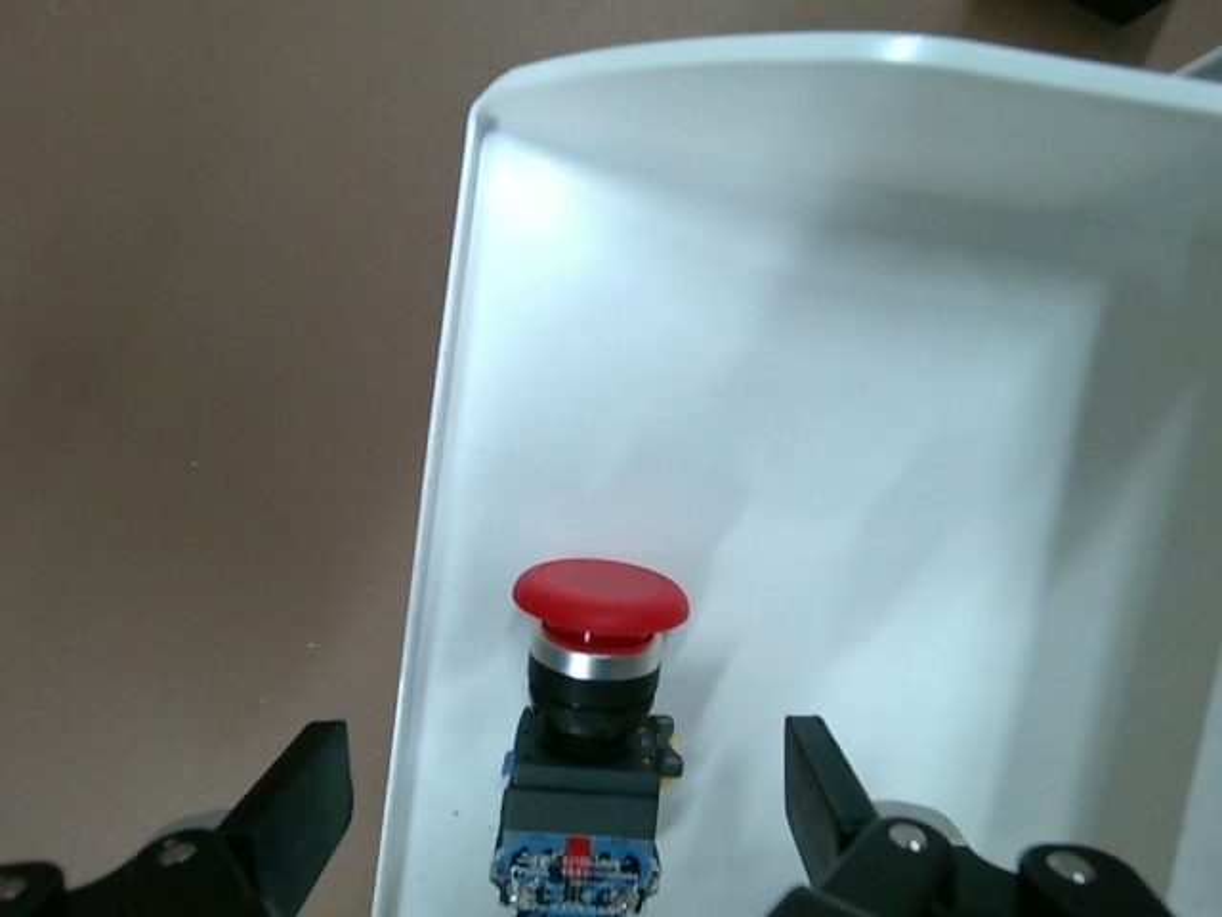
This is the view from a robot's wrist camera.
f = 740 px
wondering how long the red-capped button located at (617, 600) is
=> That's around 5 cm.
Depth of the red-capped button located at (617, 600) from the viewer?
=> I'd estimate 20 cm.
